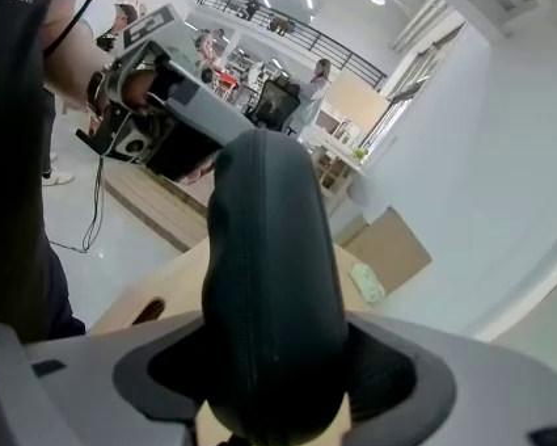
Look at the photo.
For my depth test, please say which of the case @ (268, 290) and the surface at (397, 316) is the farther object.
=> The surface at (397, 316) is more distant.
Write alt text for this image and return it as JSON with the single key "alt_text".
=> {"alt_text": "Gripper-camera view of a dark zippered case between two jaws, with a bright white workspace tilted in the background."}
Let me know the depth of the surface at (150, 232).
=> Around 120.9 cm.
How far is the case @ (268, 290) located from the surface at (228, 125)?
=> Close to 11.5 cm.
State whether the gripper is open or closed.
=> Partly open, closed around an object
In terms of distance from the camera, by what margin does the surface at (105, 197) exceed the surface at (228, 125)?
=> Around 103.4 cm, I think.
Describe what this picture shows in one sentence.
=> A wrist or gripper camera looks at a dark, zippered case held upright between gripper jaws above a light wooden surface, with a person holding a device and a bright, tilted room with desks and an upper railing behind.
